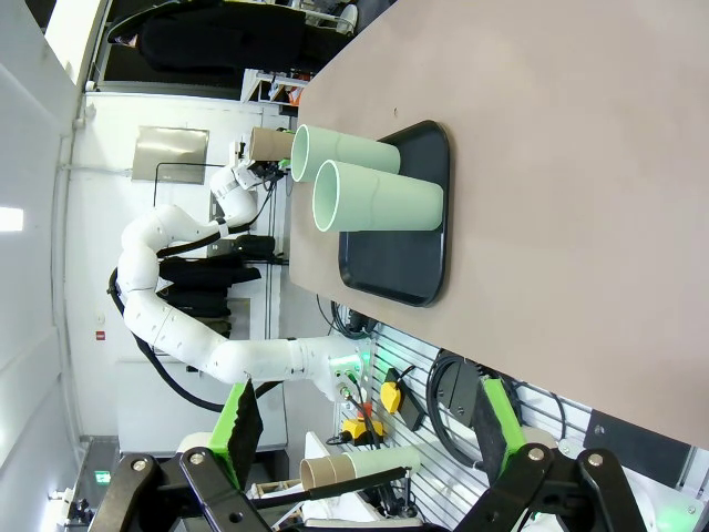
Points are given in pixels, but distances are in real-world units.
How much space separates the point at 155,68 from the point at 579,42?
2.600 m

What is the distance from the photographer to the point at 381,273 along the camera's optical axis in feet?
2.222

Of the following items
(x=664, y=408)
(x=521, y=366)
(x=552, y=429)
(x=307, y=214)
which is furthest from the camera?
(x=307, y=214)

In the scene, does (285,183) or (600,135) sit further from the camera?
(285,183)

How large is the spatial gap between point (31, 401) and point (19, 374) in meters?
0.346

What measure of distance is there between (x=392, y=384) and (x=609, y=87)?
2.399ft

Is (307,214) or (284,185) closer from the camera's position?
(307,214)

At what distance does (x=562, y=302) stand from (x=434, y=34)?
1.436ft

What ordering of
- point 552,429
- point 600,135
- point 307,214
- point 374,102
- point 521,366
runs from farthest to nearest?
point 307,214, point 374,102, point 552,429, point 521,366, point 600,135

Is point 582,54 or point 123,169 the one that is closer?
point 582,54

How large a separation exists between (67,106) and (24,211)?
4.108ft

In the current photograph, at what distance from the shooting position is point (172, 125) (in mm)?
3748

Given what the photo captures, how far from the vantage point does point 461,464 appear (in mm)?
686

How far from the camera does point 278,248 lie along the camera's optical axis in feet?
14.462

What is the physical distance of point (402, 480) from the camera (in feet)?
2.636

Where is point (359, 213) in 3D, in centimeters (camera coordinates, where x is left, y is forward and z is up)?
(-0.4, 45.8, 7.4)

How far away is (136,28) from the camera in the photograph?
192.0cm

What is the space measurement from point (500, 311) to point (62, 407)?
4420 mm

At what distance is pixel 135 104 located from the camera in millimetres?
3552

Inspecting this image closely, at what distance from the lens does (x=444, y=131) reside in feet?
1.695

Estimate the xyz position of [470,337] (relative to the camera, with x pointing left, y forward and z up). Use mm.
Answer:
(-139, 473, -73)

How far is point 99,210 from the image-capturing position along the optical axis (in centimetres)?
355.0

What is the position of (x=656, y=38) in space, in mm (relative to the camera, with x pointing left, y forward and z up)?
(-260, 230, 208)
